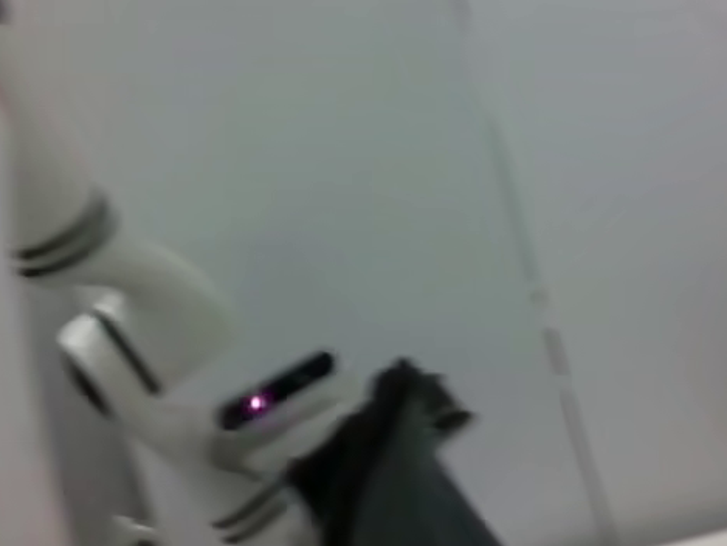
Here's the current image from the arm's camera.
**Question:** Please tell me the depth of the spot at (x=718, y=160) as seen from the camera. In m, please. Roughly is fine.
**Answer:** 0.83m

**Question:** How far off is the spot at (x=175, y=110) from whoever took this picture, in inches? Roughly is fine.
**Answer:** 31in

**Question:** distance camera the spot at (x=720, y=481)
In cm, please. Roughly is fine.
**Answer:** 84cm

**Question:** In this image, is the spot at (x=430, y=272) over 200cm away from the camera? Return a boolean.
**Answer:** false

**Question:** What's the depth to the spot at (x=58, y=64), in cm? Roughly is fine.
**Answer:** 78cm

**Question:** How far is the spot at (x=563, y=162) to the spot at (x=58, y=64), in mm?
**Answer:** 435mm

